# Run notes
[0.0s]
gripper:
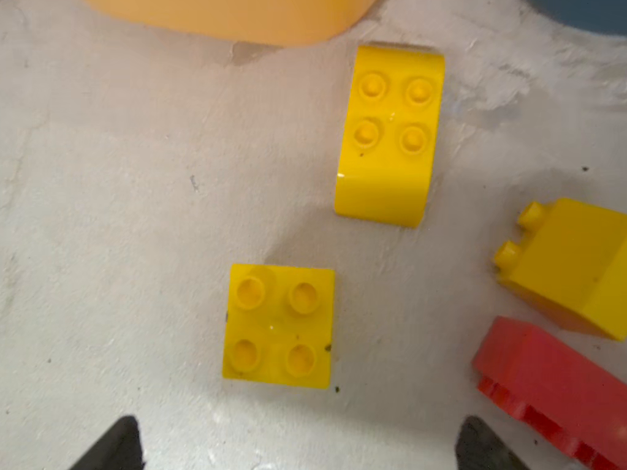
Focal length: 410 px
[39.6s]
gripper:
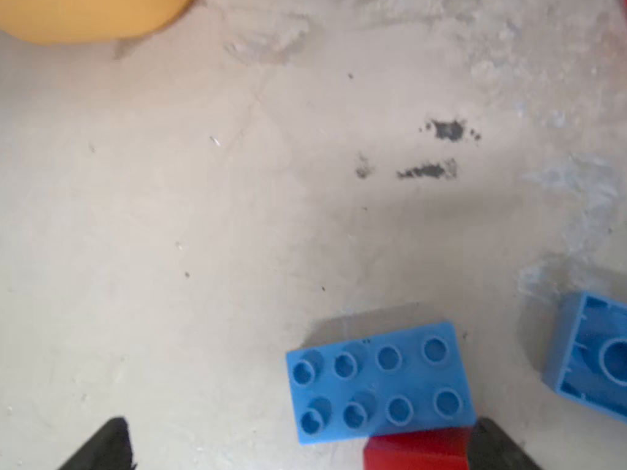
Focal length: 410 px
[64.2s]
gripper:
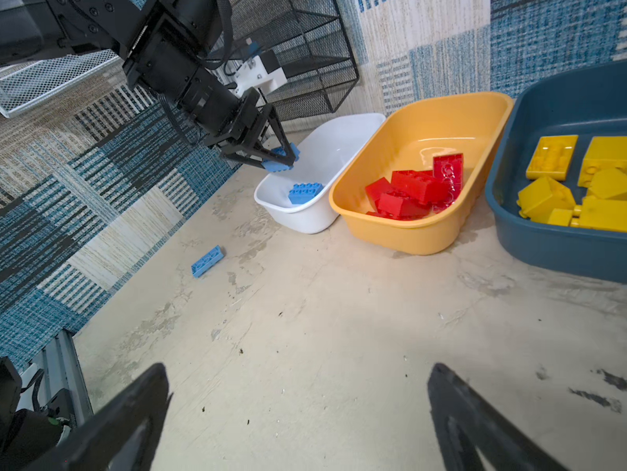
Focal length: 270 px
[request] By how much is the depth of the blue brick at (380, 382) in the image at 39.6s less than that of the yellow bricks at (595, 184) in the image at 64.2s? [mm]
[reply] 90 millimetres
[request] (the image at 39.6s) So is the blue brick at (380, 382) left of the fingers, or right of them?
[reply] Right
